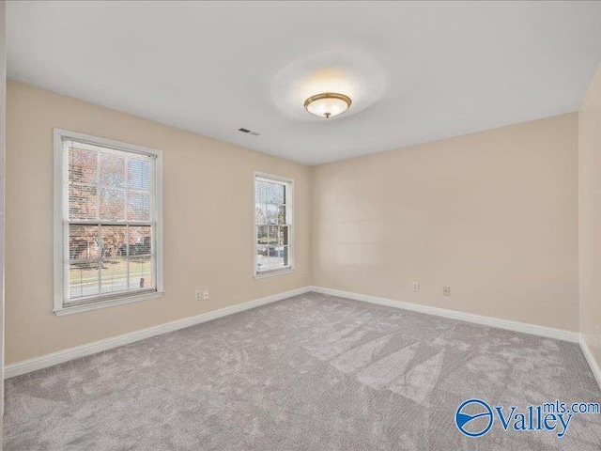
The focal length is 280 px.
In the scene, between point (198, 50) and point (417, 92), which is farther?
point (417, 92)

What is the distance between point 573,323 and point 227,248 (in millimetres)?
4285

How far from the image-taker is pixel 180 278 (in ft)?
11.8

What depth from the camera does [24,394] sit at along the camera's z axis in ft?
7.09

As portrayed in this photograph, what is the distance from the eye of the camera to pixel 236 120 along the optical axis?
332cm

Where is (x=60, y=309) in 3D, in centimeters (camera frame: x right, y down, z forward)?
(-226, 79, 266)

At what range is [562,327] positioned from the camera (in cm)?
315

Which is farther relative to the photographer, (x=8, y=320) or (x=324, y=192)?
(x=324, y=192)

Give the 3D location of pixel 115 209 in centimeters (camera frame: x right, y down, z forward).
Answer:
(-202, -18, 308)

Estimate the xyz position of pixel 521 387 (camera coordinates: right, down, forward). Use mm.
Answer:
(1751, 1282, 2230)

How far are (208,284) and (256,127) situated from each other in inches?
86.9

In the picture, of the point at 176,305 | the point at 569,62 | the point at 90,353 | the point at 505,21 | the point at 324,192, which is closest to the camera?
the point at 505,21

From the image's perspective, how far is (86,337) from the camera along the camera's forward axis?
2834 millimetres

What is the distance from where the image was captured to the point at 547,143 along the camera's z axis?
324 cm

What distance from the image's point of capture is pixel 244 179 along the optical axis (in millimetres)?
4422

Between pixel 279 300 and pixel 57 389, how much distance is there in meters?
3.09

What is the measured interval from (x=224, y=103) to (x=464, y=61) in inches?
84.6

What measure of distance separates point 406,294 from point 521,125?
8.79 ft

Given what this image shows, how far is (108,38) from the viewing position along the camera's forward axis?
190 centimetres

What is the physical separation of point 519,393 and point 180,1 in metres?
3.53

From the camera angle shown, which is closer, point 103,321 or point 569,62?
point 569,62

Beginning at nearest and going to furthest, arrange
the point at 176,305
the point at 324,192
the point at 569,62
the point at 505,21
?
the point at 505,21
the point at 569,62
the point at 176,305
the point at 324,192

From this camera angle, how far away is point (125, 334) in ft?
10.2
